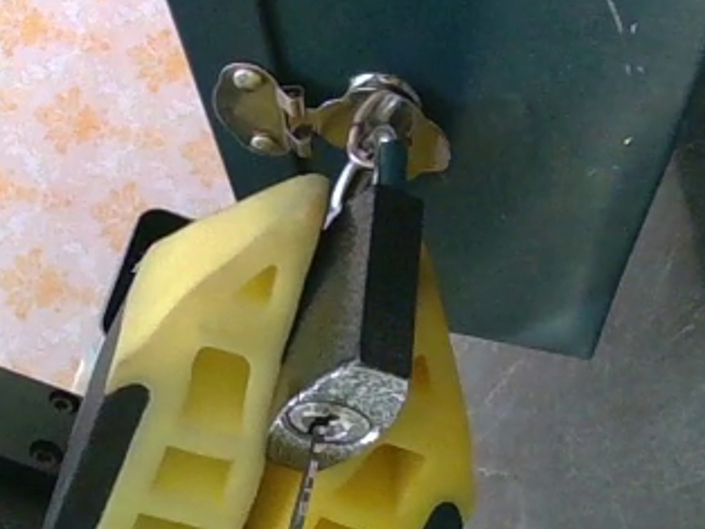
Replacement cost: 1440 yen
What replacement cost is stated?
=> The stated replacement cost is 1440 yen.
what depth is the padlock at column 354, row 311 at
Measure in metres. No need to be exact. Digits only.
=> 0.10
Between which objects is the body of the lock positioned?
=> Between the yellow gripper fingers
How far off is the point at column 302, row 163 from whoever took this picture in metres? No need to be exact. Digits only.
=> 0.16
Could you check if the point at column 447, row 525 is closer to the camera than 0.05 metres? Yes or no?
=> No
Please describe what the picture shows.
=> Yellow gripper fingers hold a padlock with a key in its keyhole, which is fastened to a metal hasp on a dark green surface.
How far from the point at column 667, row 275 is the padlock at column 354, row 311 in metres? No need to be exact. Digits only.
=> 0.14
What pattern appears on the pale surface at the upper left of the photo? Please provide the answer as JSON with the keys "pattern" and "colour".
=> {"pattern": "floral", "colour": "orange"}
